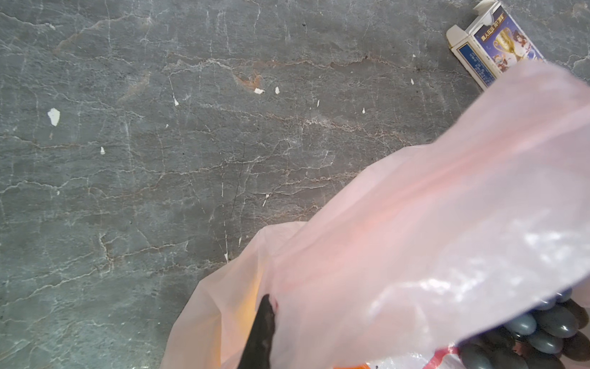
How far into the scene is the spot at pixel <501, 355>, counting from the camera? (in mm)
185 mm.
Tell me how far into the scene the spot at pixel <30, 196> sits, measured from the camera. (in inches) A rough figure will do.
5 in.
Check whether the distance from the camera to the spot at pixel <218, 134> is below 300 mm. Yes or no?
Yes.
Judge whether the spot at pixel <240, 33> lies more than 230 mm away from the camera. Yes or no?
No.
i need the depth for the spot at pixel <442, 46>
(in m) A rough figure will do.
0.23 m.
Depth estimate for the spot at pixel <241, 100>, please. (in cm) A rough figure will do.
17 cm.
